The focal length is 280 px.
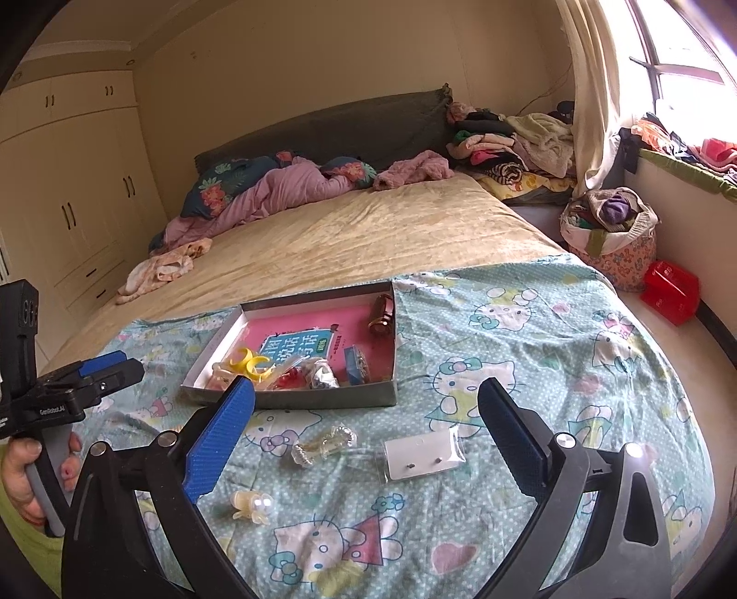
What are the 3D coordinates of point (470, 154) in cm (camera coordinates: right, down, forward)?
(60.7, -86.1, 140.3)

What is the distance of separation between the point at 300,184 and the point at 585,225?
5.021 feet

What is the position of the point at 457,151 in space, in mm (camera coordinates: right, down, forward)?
(571, -939, 1522)

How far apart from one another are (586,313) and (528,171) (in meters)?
1.37

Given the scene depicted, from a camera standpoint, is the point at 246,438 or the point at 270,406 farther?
the point at 270,406

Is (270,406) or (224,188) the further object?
(224,188)

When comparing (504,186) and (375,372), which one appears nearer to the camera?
(375,372)

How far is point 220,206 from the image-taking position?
135.9 cm

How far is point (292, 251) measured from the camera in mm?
835

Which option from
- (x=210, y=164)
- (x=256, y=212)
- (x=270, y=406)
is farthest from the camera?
(x=210, y=164)

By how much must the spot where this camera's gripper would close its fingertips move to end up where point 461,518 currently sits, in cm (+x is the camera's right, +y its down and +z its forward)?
(7.7, 14.0, 4.2)

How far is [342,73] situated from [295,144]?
0.75 m

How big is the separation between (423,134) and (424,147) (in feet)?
0.33

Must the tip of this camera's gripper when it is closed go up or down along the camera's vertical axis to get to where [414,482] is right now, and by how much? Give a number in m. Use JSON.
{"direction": "down", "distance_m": 0.126}

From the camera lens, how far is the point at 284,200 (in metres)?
1.46

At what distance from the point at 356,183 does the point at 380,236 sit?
0.86 m

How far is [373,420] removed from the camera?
0.941ft

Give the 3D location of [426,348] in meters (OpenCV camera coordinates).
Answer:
(0.078, 0.060, 0.360)

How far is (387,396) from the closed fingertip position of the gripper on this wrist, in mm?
178

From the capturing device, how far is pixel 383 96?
69.24 inches

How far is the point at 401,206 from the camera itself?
102.7 cm

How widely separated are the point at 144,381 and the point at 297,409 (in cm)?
36.3

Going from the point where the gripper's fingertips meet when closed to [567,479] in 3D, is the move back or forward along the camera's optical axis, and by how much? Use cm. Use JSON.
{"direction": "back", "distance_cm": 8.2}

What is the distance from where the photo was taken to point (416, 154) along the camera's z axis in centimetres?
176.8

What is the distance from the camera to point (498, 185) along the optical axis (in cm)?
134.2

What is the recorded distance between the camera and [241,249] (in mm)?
1025

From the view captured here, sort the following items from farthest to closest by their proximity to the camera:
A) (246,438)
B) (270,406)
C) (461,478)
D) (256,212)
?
1. (256,212)
2. (270,406)
3. (246,438)
4. (461,478)
